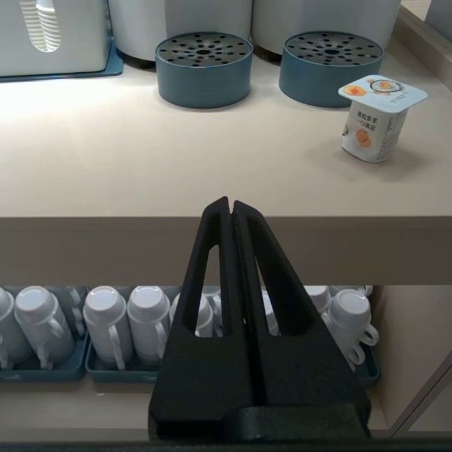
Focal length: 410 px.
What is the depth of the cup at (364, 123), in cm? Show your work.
Real size ≈ 7.8 cm
Edges: (347, 152), (391, 79)
Apparent size = √((391 − 347)² + (152 − 79)²) = 85 px
Depth = focal length × real size / apparent size = 410 × 7.8 / 85 = 37.6 cm
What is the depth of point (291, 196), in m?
0.37
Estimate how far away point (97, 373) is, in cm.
74.7
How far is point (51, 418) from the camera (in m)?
0.73
